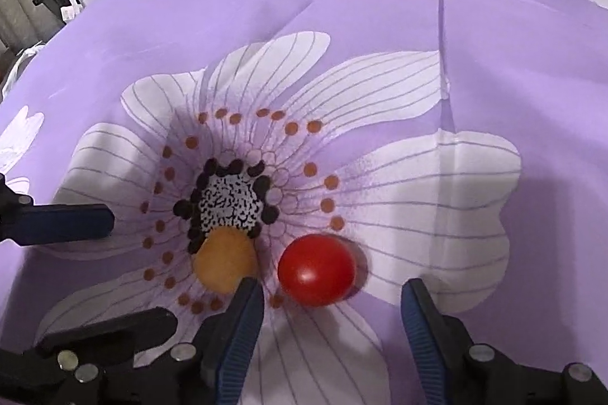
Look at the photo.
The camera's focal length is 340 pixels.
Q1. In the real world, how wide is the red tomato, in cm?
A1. 3 cm.

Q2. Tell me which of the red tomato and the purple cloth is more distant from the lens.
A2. The purple cloth.

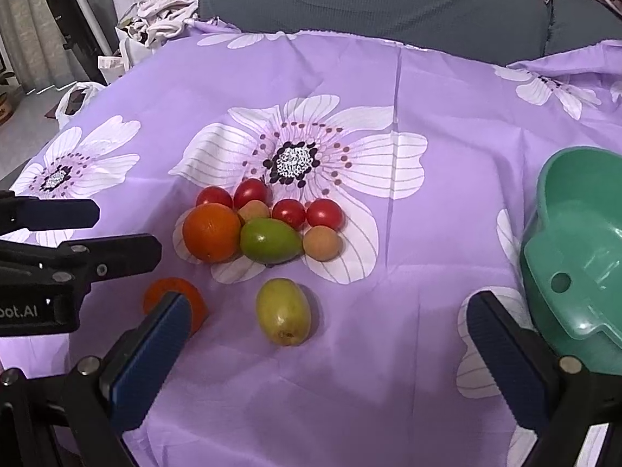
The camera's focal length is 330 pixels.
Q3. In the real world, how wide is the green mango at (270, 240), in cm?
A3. 5 cm.

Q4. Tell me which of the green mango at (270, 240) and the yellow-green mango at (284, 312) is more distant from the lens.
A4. The green mango.

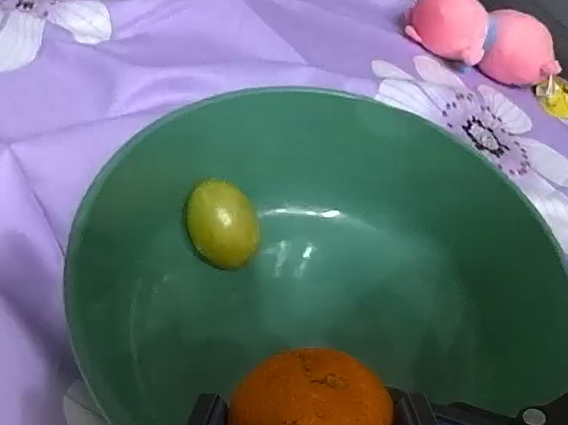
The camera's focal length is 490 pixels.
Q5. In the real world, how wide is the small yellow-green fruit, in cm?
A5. 3 cm.

